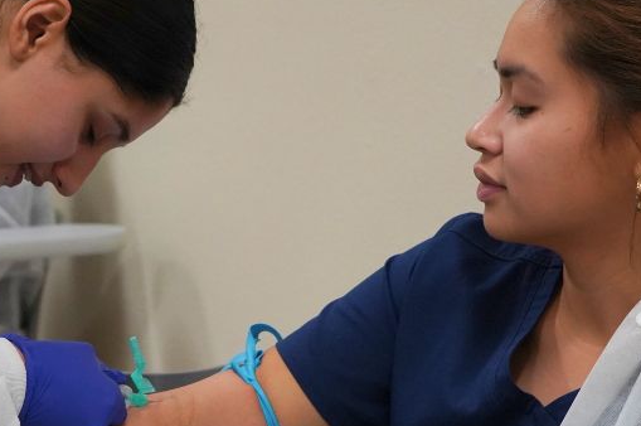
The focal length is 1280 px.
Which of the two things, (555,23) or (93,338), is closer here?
(555,23)

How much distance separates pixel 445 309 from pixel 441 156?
67cm

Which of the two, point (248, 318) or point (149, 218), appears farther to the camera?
point (149, 218)

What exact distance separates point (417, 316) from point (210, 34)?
1.46m

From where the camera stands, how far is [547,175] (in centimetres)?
120

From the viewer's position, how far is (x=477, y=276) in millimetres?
1374

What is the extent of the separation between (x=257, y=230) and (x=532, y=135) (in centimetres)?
141

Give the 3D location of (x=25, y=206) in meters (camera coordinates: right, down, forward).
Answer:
(-0.73, -0.02, 3.12)

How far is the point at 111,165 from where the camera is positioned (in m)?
3.27

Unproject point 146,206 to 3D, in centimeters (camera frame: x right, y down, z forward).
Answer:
(-42, -2, 310)

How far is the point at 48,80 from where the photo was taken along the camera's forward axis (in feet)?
4.16

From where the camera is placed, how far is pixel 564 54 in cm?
120

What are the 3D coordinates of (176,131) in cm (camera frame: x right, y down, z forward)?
(-33, -19, 292)

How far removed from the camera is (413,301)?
1395 mm

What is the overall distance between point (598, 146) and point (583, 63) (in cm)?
8

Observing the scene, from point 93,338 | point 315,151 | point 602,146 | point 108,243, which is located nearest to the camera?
point 602,146

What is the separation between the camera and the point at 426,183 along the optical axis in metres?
2.05

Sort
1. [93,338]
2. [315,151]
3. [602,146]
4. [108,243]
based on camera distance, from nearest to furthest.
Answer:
[602,146] → [315,151] → [108,243] → [93,338]

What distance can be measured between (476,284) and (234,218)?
4.38 feet

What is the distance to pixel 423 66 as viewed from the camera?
204 cm

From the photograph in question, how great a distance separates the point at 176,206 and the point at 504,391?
5.78ft

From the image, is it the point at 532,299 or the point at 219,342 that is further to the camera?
the point at 219,342

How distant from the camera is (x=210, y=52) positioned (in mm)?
2720
